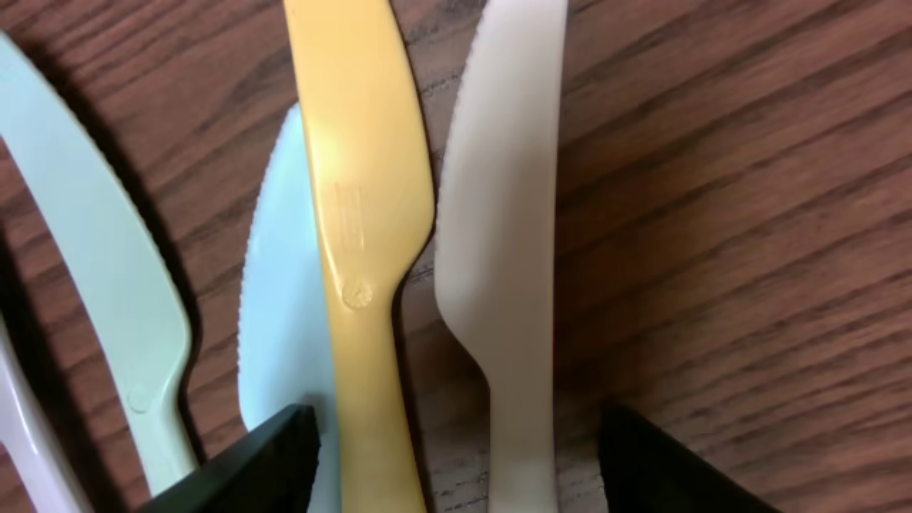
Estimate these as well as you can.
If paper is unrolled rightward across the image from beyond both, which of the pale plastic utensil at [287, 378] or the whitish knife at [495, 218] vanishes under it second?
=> the whitish knife
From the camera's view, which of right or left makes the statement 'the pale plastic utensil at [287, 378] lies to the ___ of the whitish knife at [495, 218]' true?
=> left
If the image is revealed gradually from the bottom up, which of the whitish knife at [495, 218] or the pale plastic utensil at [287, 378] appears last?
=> the whitish knife
